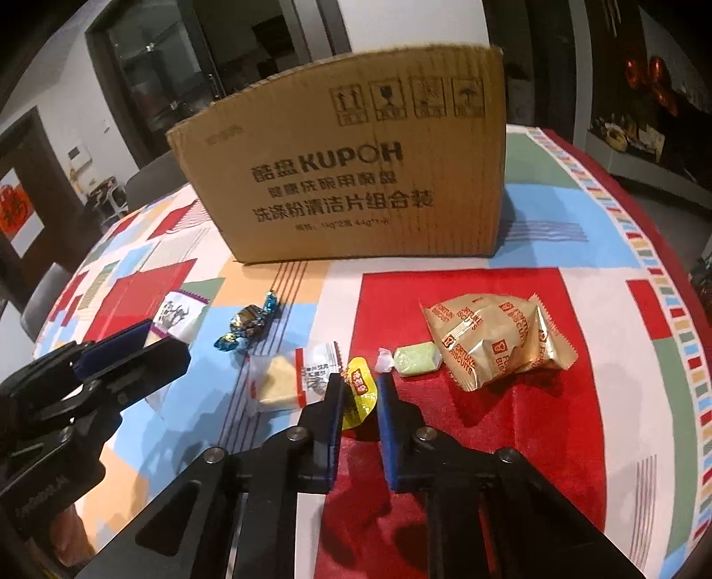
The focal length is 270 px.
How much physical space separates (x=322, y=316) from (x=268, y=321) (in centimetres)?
4.4

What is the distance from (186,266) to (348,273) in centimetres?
22.2

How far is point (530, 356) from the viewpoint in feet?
0.39

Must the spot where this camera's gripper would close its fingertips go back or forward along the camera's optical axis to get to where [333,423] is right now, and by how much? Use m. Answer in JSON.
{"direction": "back", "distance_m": 0.044}

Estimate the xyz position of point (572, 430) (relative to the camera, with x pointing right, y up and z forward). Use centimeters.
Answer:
(11.6, -6.8, 10.5)

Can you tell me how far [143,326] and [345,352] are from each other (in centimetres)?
12.3

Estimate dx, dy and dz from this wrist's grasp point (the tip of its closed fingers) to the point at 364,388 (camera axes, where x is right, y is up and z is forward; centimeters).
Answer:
(0.1, -0.3, 0.1)

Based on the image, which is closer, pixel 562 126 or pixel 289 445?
pixel 289 445

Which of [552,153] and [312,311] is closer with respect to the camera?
[312,311]

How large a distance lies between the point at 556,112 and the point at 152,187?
3.17 metres

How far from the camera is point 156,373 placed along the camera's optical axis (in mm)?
87

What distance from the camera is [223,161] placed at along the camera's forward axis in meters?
0.16

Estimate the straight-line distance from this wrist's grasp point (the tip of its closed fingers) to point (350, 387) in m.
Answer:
0.007

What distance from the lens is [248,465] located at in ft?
0.21

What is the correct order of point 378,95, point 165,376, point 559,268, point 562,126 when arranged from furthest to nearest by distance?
point 562,126 → point 559,268 → point 378,95 → point 165,376

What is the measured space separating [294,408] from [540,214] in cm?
26.7

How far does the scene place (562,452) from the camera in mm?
101

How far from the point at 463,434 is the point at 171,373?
0.14m

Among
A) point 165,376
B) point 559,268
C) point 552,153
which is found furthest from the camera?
point 552,153

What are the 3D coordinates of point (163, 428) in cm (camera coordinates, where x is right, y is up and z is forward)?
(-15.3, -9.4, 15.8)

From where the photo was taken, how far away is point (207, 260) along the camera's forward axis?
0.28m

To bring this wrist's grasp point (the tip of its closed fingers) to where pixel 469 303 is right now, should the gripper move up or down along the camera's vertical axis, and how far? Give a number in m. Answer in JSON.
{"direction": "up", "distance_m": 0.039}

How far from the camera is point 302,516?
11.2cm

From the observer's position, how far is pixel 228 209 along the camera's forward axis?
0.635 feet

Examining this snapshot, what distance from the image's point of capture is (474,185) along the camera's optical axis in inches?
5.73

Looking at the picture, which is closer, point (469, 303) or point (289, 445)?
point (289, 445)

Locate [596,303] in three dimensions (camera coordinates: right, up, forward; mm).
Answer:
(172, 3, 145)
